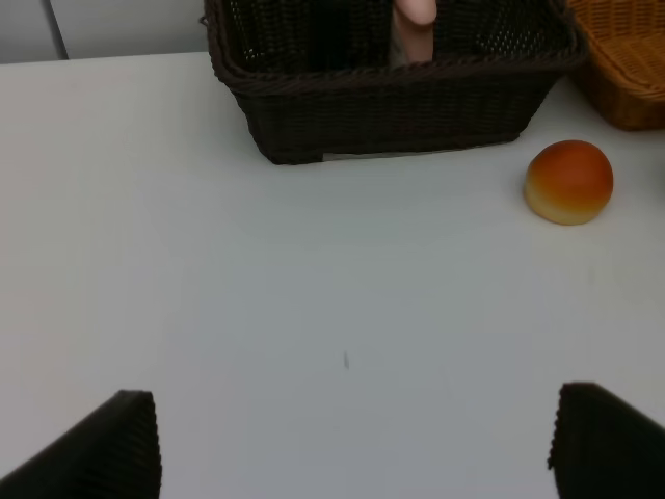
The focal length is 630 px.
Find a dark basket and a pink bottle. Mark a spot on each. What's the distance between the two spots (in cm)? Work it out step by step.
Dark basket: pixel (361, 106), depth: about 49.7 cm
Pink bottle: pixel (421, 18), depth: about 52.2 cm
Difference in the image plane: about 9.2 cm
Depth difference = 52.2 - 49.7 = 2.5 cm
Straight-line distance = sqrt(difference in the image plane^2 + depth difference^2) = sqrt(9.2^2 + 2.5^2) = 9.5 cm
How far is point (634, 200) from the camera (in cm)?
53.2
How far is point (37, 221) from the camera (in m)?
0.497
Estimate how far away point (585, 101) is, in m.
0.616
